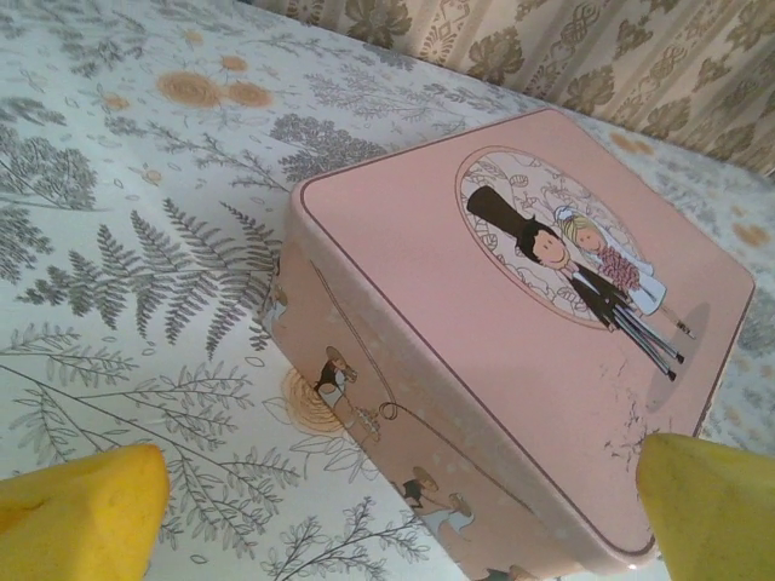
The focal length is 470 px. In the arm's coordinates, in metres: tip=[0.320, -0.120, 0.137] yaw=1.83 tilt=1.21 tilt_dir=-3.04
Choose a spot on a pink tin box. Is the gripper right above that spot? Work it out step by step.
Pink tin box: pixel (501, 311)
Spot straight below the gripper: (280, 579)
Error right in the picture ≈ 0.057 m
Error up in the picture ≈ 0.080 m
Picture right, in the arm's axes = (cos(yaw), sin(yaw)) = (cos(1.83), sin(1.83)) = (-0.256, 0.967)
Picture up, in the arm's axes = (-sin(yaw), cos(yaw)) = (-0.967, -0.256)
Move = error right × picture right + error up × picture up = 0.057 × (-0.256, 0.967) + 0.080 × (-0.967, -0.256) = (-0.092, 0.035) m
New position = tip + move = (0.320, -0.120) + (-0.092, 0.035) = (0.228, -0.085) m
Length of the move = √((-0.092)² + 0.035²) = 0.098 m
Lined up (within 0.02 m)? 0.098 ≥ 0.02, so no
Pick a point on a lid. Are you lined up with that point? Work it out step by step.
Lid: pixel (550, 339)
Spot straight below the gripper: (280, 579)
Error right in the picture ≈ 0.078 m
Error up in the picture ≈ 0.073 m
Picture right, in the arm's axes = (cos(yaw), sin(yaw)) = (cos(1.83), sin(1.83)) = (-0.256, 0.967)
Picture up, in the arm's axes = (-sin(yaw), cos(yaw)) = (-0.967, -0.256)
Move = error right × picture right + error up × picture up = 0.078 × (-0.256, 0.967) + 0.073 × (-0.967, -0.256) = (-0.091, 0.057) m
New position = tip + move = (0.320, -0.120) + (-0.091, 0.057) = (0.229, -0.063) m
Length of the move = √((-0.091)² + 0.057²) = 0.107 m
Lined up (within 0.02 m)? 0.107 ≥ 0.02, so no
